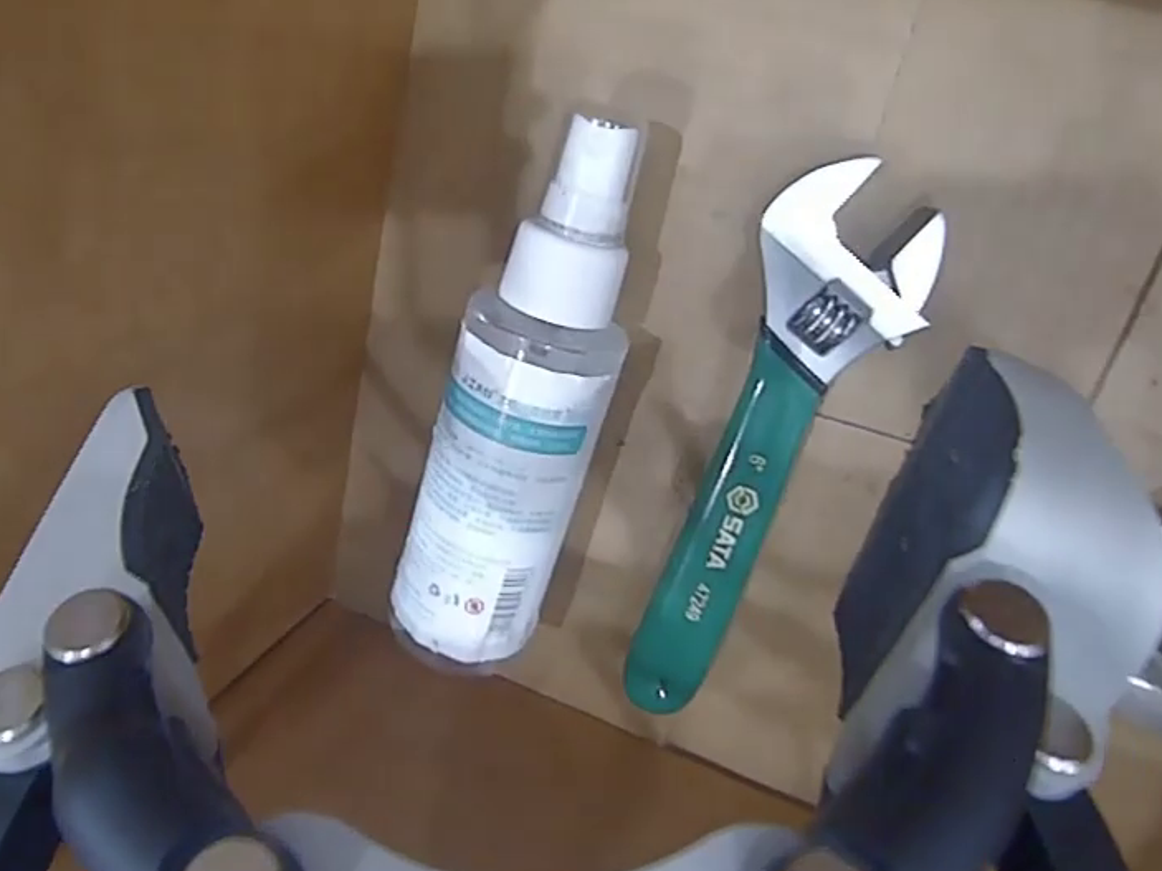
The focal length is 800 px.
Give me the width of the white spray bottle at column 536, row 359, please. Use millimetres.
35
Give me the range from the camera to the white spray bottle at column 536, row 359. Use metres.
0.168
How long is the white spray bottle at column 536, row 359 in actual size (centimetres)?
13.3
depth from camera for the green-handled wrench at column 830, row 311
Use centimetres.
17.7
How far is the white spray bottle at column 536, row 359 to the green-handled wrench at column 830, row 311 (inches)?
2.7
